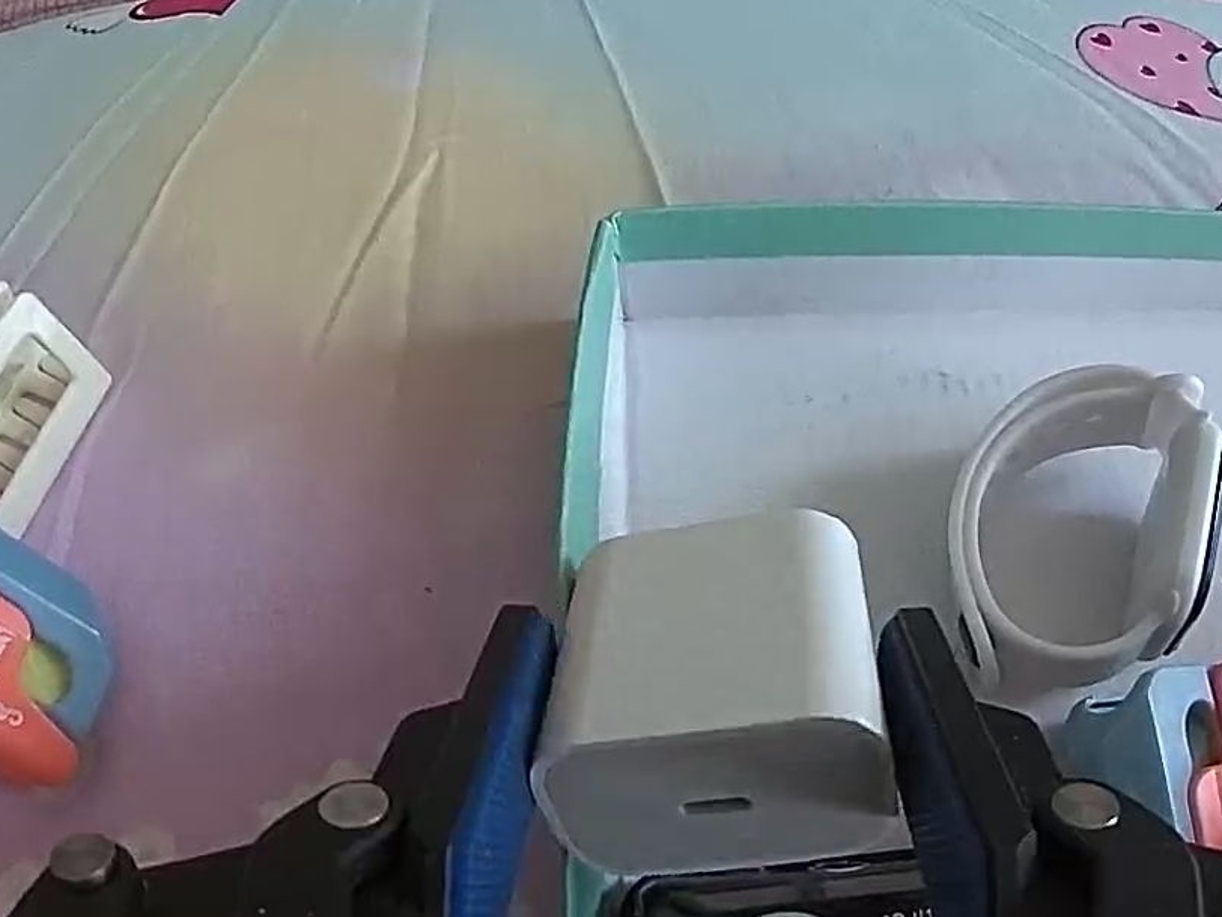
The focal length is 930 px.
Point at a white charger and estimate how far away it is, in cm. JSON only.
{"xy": [709, 731], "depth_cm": 9.2}
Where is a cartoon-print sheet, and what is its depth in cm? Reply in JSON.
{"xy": [316, 207], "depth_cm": 21.0}
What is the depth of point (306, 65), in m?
0.243
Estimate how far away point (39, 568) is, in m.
0.139
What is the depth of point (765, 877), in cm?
11.4
